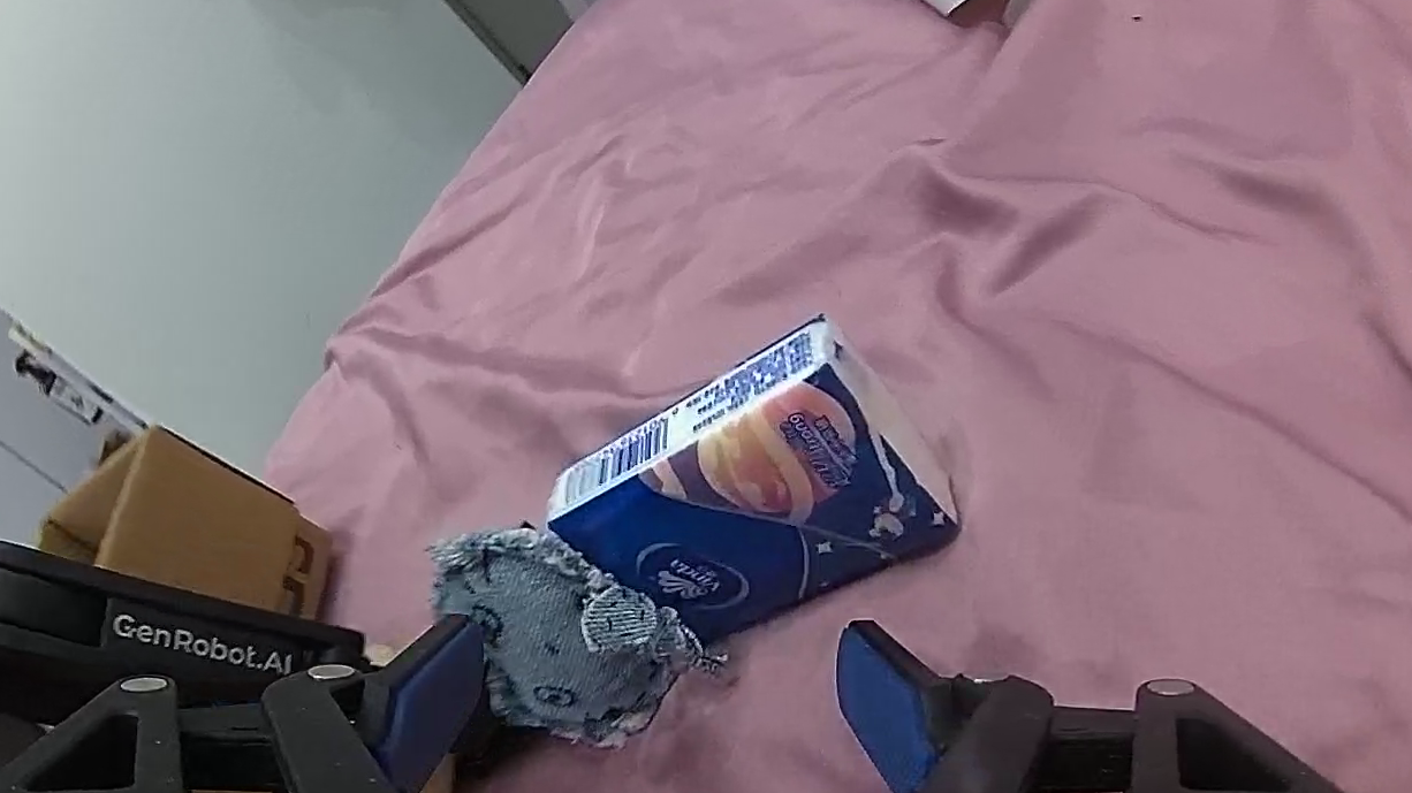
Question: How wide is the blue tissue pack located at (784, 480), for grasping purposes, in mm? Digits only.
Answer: 69

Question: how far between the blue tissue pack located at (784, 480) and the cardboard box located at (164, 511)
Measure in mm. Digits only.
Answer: 241

